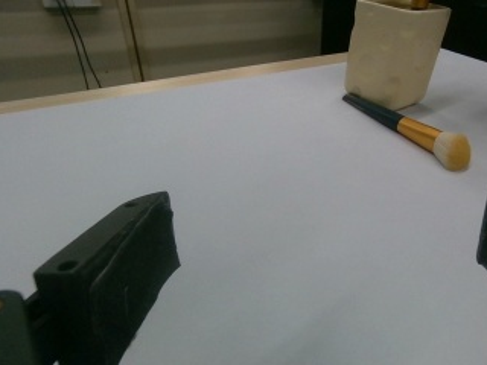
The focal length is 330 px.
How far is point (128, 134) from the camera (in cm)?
30.5
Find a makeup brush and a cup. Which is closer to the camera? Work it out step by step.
Makeup brush: at (446, 143), depth ≈ 29.0 cm
Cup: at (397, 32), depth ≈ 32.6 cm
Comparison: 29.0 < 32.6
Closer to the camera: makeup brush
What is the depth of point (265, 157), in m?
0.290
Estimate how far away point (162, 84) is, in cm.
45.5
